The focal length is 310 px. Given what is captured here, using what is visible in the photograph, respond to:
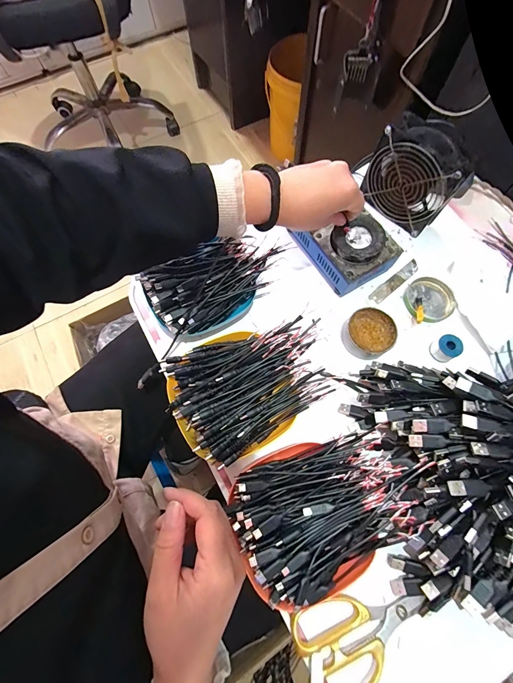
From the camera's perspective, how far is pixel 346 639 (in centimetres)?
30.4

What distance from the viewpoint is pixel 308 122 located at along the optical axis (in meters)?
0.855

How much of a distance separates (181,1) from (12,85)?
2.729 ft

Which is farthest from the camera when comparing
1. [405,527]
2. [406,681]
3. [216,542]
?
[406,681]

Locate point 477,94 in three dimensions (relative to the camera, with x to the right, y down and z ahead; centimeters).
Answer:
(33.6, -37.6, 46.7)

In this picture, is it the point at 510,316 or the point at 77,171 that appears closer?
the point at 77,171

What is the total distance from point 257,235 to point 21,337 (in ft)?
2.987

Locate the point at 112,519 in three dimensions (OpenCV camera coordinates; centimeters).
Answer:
(-12.7, 15.7, 27.2)

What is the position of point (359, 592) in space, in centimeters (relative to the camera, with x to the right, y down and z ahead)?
(10.8, 26.3, 32.3)

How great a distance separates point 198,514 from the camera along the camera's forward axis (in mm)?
240

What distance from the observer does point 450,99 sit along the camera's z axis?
497 mm

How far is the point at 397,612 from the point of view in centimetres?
31.0

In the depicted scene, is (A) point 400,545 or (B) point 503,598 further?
(A) point 400,545

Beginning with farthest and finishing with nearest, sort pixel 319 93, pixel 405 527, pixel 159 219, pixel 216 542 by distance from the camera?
pixel 319 93 > pixel 405 527 > pixel 159 219 > pixel 216 542

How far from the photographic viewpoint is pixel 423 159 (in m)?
0.390

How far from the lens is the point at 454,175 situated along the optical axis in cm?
37.2

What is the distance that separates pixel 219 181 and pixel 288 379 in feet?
0.697

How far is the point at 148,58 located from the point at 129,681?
1.996 metres

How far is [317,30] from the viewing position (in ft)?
2.221

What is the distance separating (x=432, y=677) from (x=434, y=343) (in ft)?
1.216

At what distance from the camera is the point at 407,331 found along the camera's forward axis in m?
0.419

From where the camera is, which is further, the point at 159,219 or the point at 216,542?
the point at 159,219

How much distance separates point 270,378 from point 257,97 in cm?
128.3
